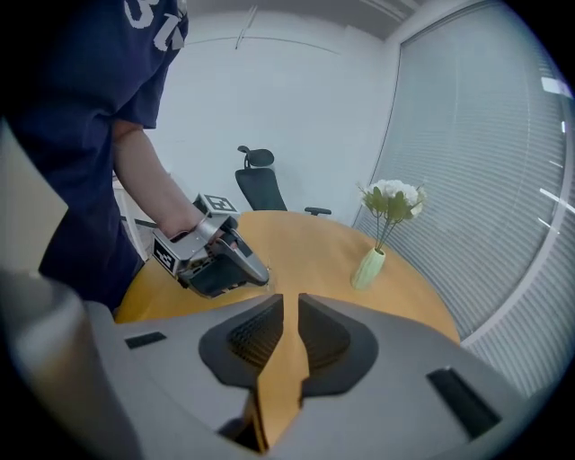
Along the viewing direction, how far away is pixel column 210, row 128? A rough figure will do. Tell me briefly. Roughly 93 cm.
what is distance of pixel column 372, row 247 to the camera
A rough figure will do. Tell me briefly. Estimated at 57 cm.
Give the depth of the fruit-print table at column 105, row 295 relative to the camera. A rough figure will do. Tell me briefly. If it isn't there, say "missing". missing
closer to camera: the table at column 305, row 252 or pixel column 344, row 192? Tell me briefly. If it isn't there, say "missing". The table at column 305, row 252 is closer to the camera.
